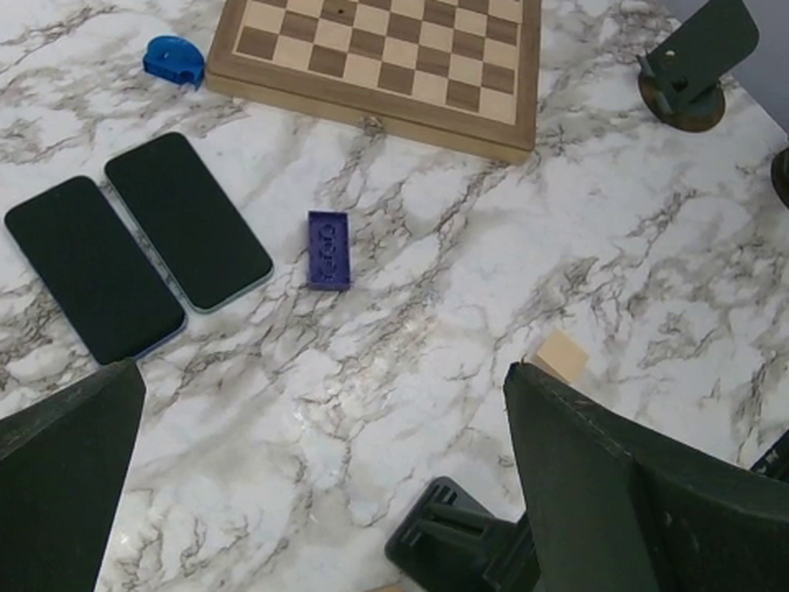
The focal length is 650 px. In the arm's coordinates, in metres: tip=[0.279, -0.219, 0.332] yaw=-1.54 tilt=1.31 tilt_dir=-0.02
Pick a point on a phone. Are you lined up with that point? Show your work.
Phone: pixel (69, 232)
Where the gripper would land, going straight down: (252, 521)
Error right in the image ≈ -0.145 m
Error up in the image ≈ 0.197 m
Image right, in the arm's axes = (cos(yaw), sin(yaw)) = (cos(-1.54), sin(-1.54)) = (0.031, -1.000)
Image up, in the arm's axes = (-sin(yaw), cos(yaw)) = (1.000, 0.031)
Move = error right * image right + error up * image up = -0.145 * (0.031, -1.000) + 0.197 * (1.000, 0.031) = (0.193, 0.151) m
Goal = tip + move = (0.279, -0.219) + (0.193, 0.151) = (0.472, -0.068) m
Length of the move = sqrt(0.193^2 + 0.151^2) = 0.245 m
Lined up (within 0.02 m)? 0.245 >= 0.02, so no
